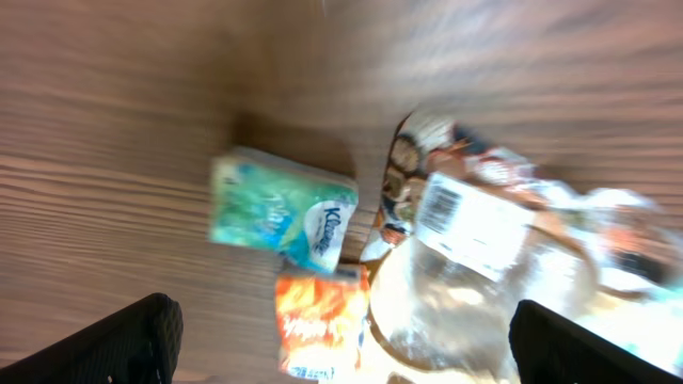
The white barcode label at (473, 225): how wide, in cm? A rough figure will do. 5
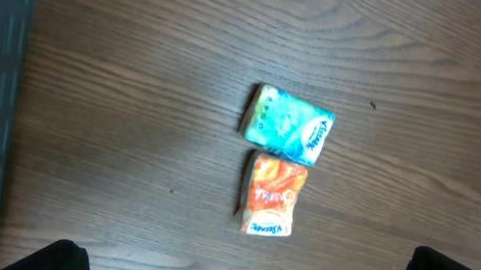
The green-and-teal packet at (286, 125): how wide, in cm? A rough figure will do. 5
